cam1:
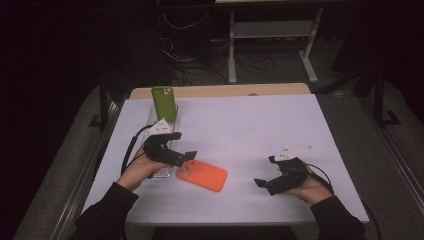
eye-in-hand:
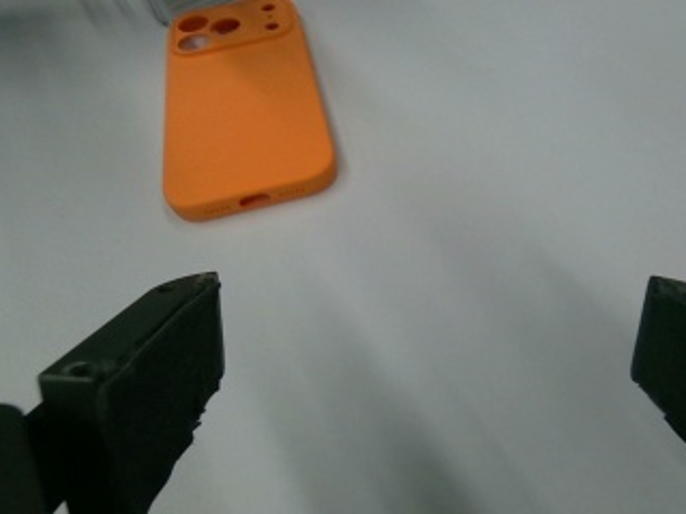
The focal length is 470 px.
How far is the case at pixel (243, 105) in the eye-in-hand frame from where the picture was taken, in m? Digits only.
0.226
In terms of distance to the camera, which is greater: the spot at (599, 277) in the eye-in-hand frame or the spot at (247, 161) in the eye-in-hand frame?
spot at (247, 161) in the eye-in-hand frame
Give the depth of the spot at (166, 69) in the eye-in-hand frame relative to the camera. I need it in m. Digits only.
0.253
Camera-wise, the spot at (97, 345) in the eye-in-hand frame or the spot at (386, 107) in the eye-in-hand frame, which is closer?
spot at (97, 345) in the eye-in-hand frame
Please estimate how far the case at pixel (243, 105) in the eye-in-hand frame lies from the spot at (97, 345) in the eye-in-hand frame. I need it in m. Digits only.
0.179
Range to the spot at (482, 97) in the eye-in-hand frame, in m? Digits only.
0.220
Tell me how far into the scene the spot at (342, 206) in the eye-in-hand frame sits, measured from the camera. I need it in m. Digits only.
0.198
